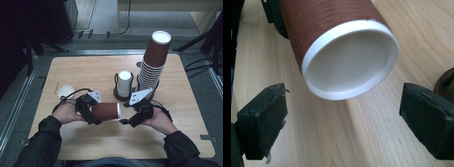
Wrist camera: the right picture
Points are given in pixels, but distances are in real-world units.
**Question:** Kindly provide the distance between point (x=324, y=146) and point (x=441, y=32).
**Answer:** around 10.0 inches

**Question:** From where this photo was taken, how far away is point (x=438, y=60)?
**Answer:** around 9.1 inches

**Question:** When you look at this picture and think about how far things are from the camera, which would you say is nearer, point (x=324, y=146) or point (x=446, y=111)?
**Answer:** point (x=446, y=111)

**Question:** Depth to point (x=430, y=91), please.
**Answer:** around 3.3 inches

